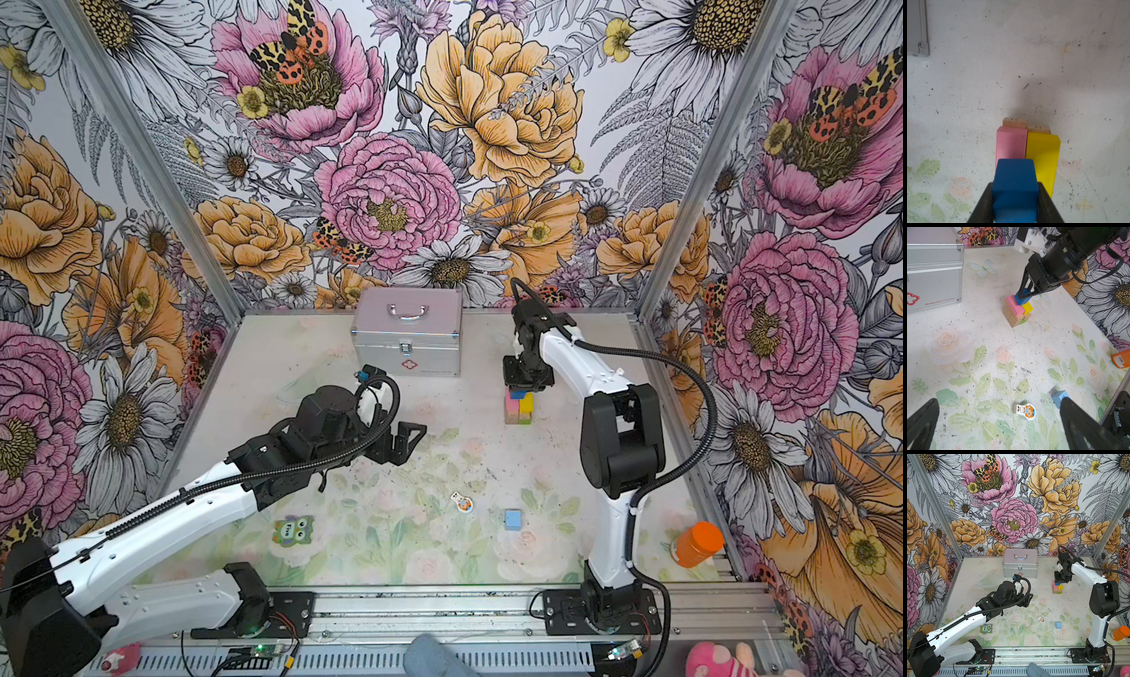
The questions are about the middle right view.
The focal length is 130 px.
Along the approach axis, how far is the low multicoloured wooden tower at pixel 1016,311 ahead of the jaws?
28.3 cm
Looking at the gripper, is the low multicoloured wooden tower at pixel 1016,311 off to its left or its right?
right
